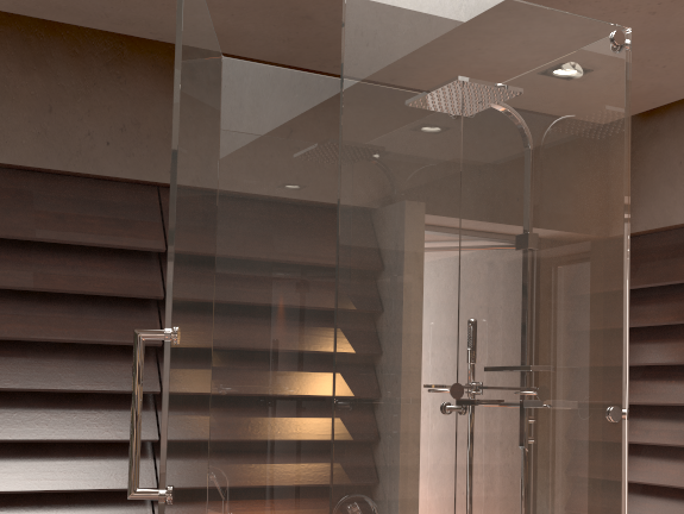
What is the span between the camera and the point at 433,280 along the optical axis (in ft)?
8.60

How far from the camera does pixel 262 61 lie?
4.66 m

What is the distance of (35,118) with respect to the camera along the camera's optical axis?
421 centimetres

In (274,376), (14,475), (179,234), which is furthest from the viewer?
(14,475)

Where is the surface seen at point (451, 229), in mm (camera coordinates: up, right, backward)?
(70, 277, -2661)

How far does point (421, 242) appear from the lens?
2.62 meters

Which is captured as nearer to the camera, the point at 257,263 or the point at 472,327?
the point at 472,327

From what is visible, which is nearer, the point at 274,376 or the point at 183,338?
the point at 183,338

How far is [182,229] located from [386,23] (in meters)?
0.71

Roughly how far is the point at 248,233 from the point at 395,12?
38.9 inches

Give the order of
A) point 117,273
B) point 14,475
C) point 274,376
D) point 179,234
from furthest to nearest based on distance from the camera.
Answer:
point 117,273 → point 14,475 → point 274,376 → point 179,234

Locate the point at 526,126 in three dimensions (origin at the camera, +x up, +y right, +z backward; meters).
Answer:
(0.34, 0.49, -2.80)

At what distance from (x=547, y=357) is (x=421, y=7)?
0.95 m

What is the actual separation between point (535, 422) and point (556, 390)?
11 centimetres

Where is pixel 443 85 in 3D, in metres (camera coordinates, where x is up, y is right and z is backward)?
(0.43, 0.26, -2.69)

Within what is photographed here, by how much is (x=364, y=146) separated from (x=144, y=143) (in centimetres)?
202

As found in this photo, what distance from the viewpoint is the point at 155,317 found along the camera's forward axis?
4.31 m

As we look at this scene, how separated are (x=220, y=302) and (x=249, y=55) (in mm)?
1396

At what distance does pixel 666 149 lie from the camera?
5.09 m

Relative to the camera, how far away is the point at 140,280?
4.28 m

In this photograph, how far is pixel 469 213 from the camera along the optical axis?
2689 mm

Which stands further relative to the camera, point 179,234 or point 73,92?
point 73,92

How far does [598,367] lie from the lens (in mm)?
2821
